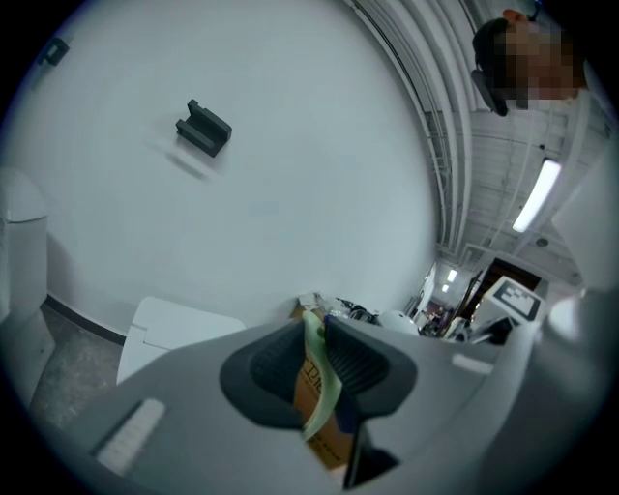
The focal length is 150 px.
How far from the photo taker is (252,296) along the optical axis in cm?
68.4

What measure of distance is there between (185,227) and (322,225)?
634 mm

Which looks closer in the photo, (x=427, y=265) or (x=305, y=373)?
(x=305, y=373)

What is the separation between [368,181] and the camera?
2.904 ft

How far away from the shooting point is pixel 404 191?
3.978 ft

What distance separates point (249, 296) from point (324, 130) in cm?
91.3

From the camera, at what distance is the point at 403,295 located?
236.7 cm

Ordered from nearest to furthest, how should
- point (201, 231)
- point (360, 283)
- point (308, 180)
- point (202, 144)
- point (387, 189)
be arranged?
point (202, 144) → point (201, 231) → point (308, 180) → point (387, 189) → point (360, 283)

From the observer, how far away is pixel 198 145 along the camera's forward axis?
14.20 inches

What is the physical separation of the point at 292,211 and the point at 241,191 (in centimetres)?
24.2

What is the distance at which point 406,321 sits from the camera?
646 millimetres

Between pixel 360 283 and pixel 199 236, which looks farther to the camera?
pixel 360 283

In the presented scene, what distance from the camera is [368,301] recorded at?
1490mm

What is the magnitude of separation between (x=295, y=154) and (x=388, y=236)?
1.076 meters

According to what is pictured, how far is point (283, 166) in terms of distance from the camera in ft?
1.874

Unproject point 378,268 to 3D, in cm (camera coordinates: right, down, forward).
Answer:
(64.4, 20.2, 134.3)

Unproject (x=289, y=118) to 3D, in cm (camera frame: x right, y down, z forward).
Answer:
(-10.0, -56.1, 50.3)

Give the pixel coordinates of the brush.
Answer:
(323, 379)
